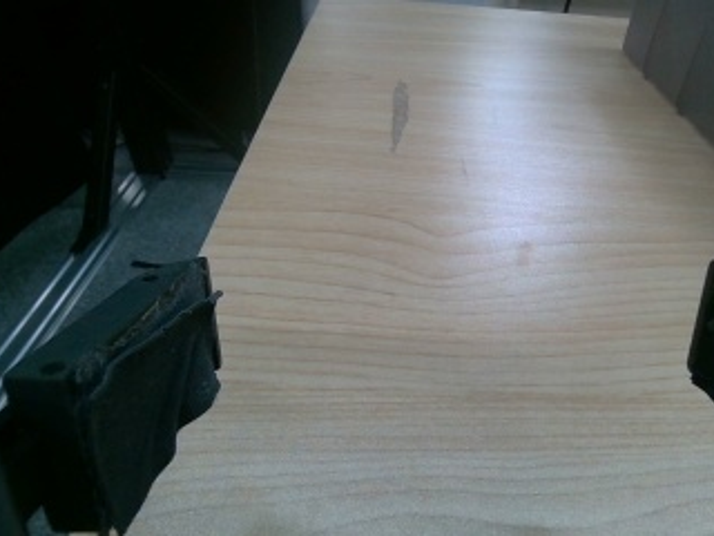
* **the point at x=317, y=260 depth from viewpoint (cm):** 19
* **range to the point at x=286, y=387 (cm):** 15
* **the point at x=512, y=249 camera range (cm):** 20
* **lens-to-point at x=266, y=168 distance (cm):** 24
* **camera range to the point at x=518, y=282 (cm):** 18
